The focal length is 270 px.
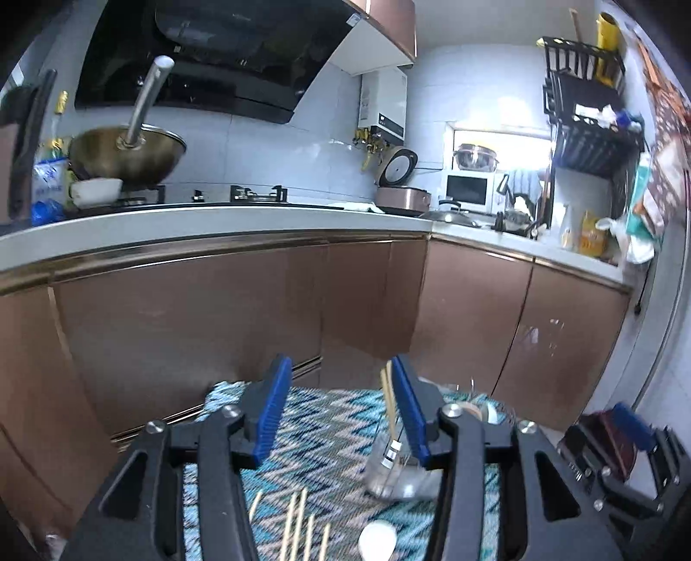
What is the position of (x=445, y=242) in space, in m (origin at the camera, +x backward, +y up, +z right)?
(-1.010, 0.196, 0.421)

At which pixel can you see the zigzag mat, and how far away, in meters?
[328, 423], 0.413 meters

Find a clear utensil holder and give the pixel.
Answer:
(399, 477)

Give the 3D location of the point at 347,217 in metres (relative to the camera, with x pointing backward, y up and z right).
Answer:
(-0.627, 0.178, 0.012)

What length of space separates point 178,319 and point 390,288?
686 mm

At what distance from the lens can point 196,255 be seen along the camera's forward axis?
1.255 feet

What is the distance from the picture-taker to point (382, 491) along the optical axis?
0.267 m

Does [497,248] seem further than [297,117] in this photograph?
No

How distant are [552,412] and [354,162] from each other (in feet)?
5.325

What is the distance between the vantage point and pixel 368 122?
126.3cm

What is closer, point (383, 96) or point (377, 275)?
point (377, 275)

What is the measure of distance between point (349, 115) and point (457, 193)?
779mm

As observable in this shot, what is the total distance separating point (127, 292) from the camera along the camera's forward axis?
0.301 m

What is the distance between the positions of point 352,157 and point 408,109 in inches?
25.31

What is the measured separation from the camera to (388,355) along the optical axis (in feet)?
3.430

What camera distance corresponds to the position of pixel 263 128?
0.937 metres

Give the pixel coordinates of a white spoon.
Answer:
(377, 539)

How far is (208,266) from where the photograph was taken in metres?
0.403

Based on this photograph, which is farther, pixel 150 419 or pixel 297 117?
pixel 297 117

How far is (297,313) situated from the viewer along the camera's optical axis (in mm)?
597
